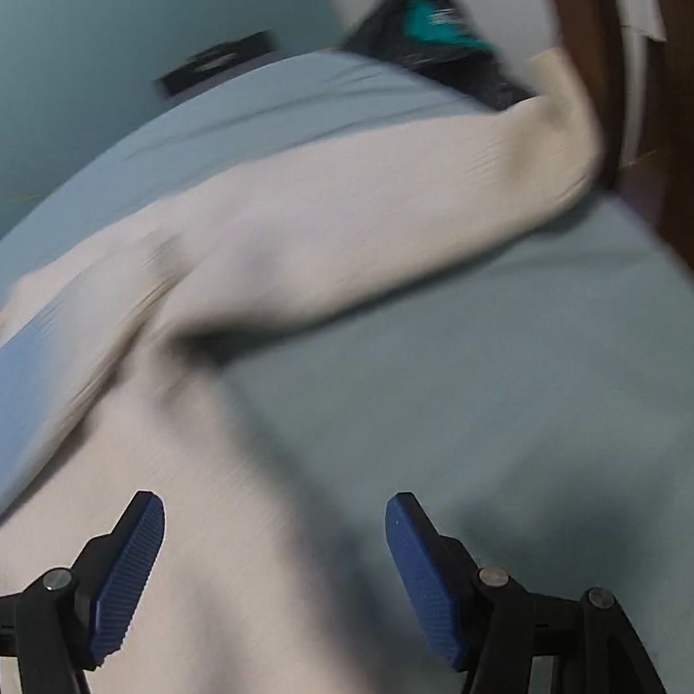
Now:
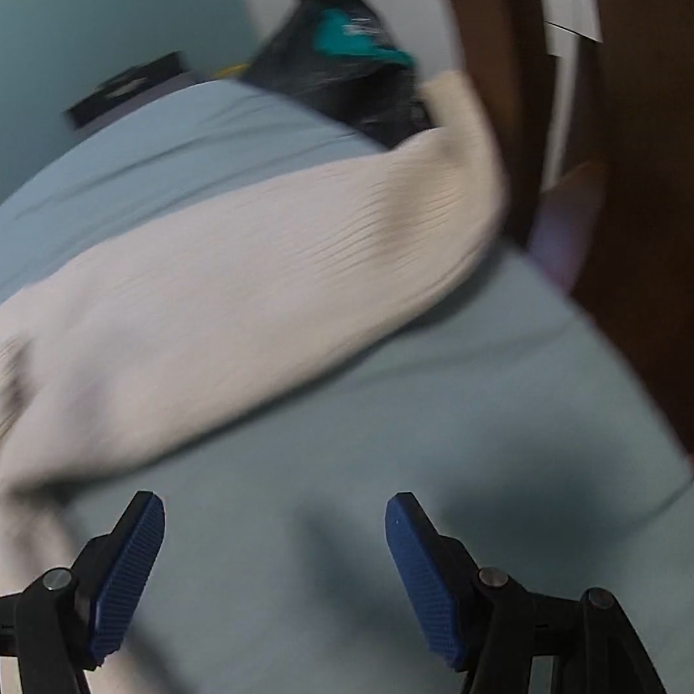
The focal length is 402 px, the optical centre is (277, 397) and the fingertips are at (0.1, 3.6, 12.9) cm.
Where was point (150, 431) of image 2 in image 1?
[325, 290]
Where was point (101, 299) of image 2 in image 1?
[256, 200]
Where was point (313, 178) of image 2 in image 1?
[442, 124]
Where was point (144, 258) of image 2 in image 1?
[296, 172]
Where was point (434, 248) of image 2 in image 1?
[548, 178]
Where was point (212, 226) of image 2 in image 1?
[359, 152]
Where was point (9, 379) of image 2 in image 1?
[158, 260]
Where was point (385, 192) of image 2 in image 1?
[505, 137]
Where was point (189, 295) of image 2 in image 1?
[348, 197]
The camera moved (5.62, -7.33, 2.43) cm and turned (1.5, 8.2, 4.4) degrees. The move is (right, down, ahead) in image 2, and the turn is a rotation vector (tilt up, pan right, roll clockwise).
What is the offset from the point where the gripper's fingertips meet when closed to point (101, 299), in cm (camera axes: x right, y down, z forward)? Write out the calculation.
In image 1: (256, 200)
Lens distortion: too large to triangulate
Estimated depth ≈ 25.7 cm
Right of the camera ≈ -12.4 cm
Down from the camera ≈ -6.9 cm
Offset = (right, down, depth) − fingertips = (-12.4, -6.9, 25.7) − (0.1, 3.6, 12.9) = (-12.5, -10.5, 12.8) cm
Would the fingertips close on that exact spot? no
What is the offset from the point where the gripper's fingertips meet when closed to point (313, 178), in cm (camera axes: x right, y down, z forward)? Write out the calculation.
In image 1: (442, 124)
Lens distortion: too large to triangulate
Estimated depth ≈ 25.7 cm
Right of the camera ≈ 2.6 cm
Down from the camera ≈ -15.8 cm
Offset = (right, down, depth) − fingertips = (2.6, -15.8, 25.7) − (0.1, 3.6, 12.9) = (2.5, -19.4, 12.8) cm
Would the fingertips close on that exact spot? no
